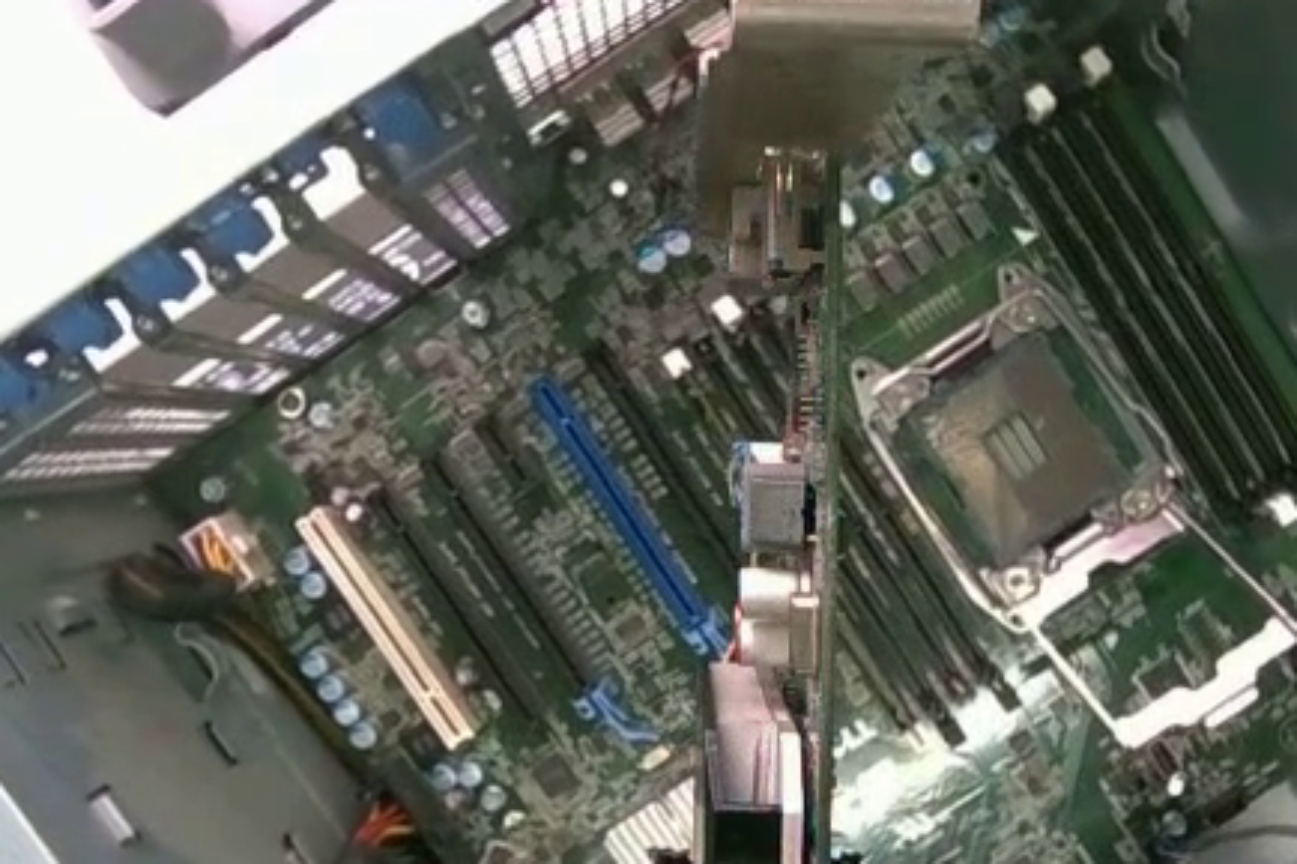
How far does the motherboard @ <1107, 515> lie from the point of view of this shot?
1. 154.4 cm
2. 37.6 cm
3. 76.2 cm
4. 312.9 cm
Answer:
2.
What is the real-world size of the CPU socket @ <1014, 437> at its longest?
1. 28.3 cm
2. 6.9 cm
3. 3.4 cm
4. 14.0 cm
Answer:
4.
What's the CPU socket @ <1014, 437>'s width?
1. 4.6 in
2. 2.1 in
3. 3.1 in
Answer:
3.
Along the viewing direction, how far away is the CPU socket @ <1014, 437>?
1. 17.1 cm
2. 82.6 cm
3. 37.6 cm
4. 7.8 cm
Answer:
3.
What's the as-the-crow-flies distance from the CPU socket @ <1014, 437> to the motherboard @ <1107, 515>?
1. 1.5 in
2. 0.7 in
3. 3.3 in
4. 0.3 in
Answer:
1.
